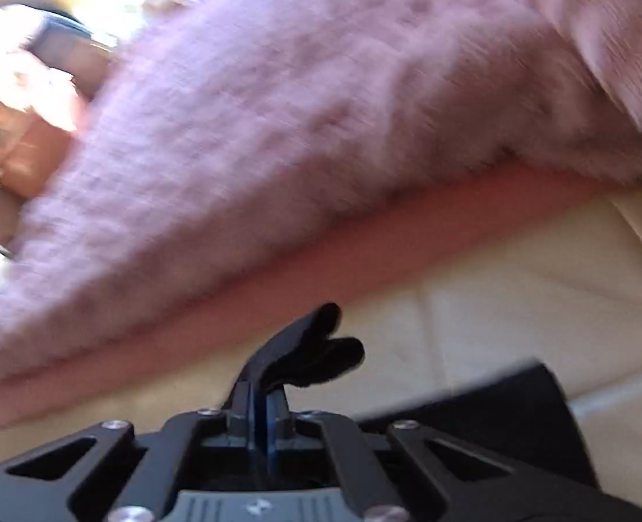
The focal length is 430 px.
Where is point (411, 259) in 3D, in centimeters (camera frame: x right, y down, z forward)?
(8.0, -0.2, 37.7)

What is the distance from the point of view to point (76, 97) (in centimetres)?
195.6

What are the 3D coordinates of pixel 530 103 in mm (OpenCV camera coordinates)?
(168, -124, 299)

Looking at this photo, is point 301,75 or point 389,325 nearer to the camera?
point 389,325

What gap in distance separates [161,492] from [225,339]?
1.298ft

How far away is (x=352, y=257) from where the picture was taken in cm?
41.2

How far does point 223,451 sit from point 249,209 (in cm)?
34.3

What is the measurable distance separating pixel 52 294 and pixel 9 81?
5.757 feet

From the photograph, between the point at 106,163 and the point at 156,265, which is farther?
the point at 106,163

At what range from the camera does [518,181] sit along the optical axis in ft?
1.147

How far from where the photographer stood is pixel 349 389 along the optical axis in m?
0.337

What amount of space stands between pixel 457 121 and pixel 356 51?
20.3 cm

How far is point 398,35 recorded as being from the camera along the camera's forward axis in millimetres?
431

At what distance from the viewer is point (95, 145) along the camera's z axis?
42.30 inches

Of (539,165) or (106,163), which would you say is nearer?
(539,165)

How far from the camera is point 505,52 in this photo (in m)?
0.293

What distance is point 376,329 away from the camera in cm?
35.8

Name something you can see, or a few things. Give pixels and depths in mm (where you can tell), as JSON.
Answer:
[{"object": "cream leather seat", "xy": [556, 306], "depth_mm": 284}, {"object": "black pants", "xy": [312, 352]}]
